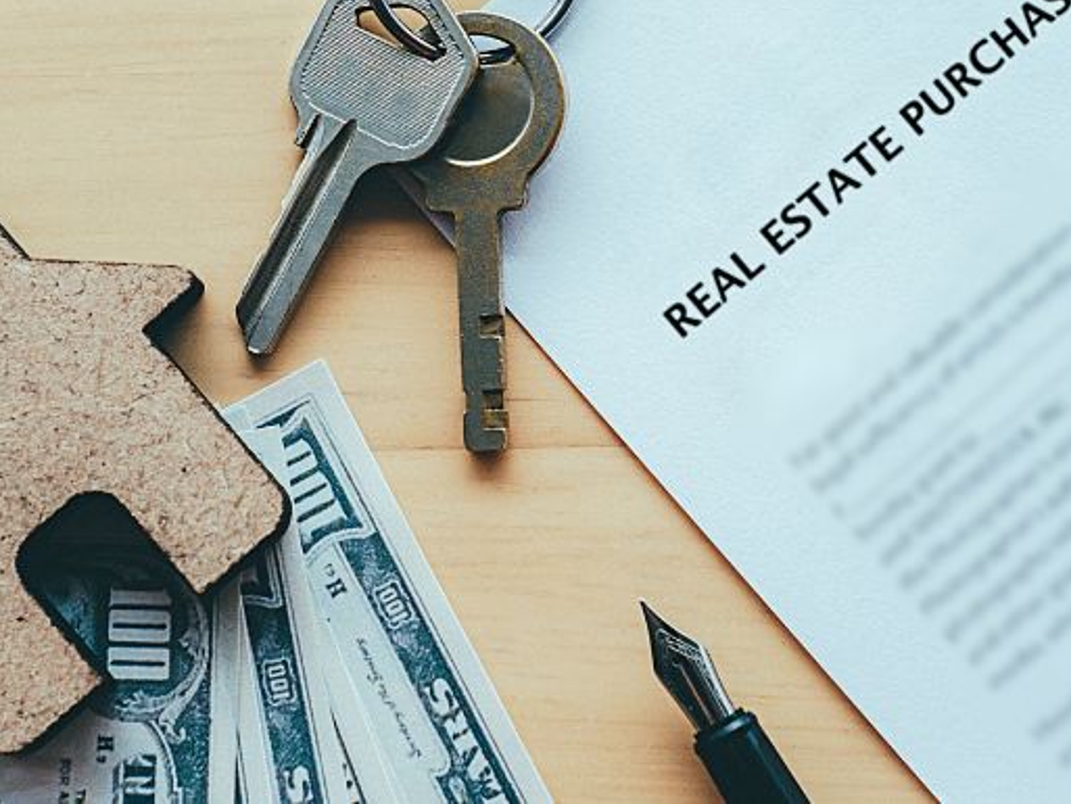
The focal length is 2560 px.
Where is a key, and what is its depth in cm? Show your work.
Position in the image: (489, 193)
Opposite edges: (468, 447), (506, 17)
Size in the image = √((506 - 468)² + (447 - 17)²) = 432 px
Actual size ≈ 5.6 cm
Distance from the camera = focal length · actual size / size in the image = 2560 · 5.6 / 432 = 33.2 cm
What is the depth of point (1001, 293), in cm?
33.7
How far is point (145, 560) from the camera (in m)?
0.333
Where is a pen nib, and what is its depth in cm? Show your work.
Position in the image: (685, 673)
Opposite edges: (641, 602), (719, 721)
Size in the image = √((719 - 641)² + (721 - 602)²) = 142 px
Actual size ≈ 1.8 cm
Distance from the camera = focal length · actual size / size in the image = 2560 · 1.8 / 142 = 32.5 cm
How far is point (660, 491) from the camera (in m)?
0.334
